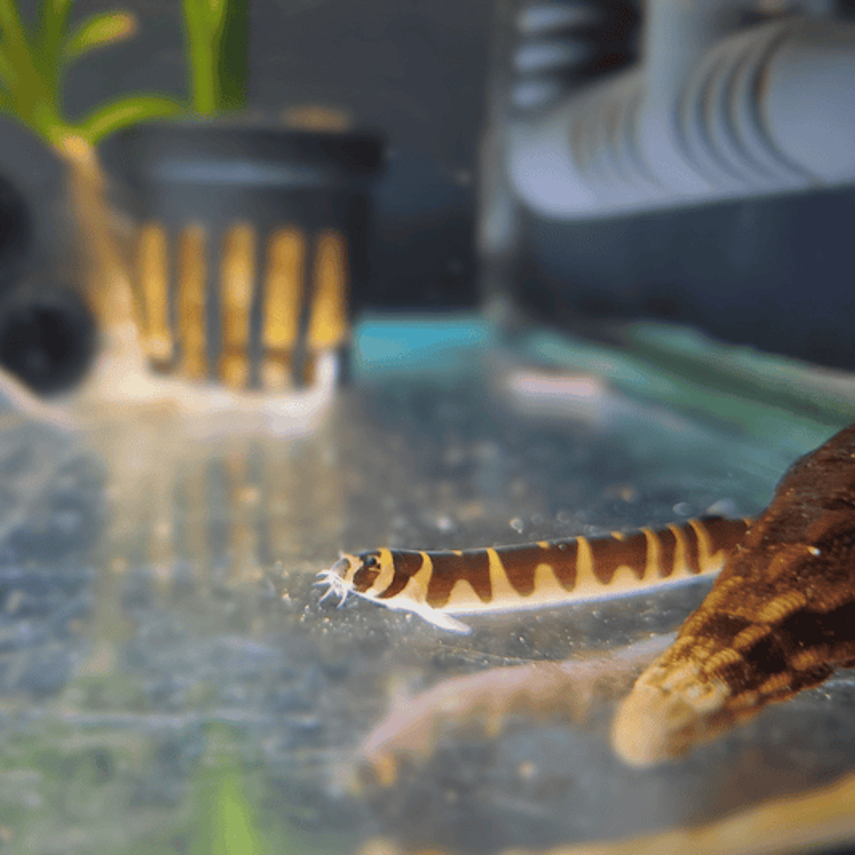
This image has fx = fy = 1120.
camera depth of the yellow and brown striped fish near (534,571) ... 11 centimeters
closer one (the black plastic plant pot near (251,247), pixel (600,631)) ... Pixel (600,631)
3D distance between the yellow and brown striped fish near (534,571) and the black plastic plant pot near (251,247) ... 14 centimeters
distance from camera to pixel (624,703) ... 10 centimeters
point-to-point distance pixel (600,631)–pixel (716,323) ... 12 centimeters
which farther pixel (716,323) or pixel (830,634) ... Pixel (716,323)
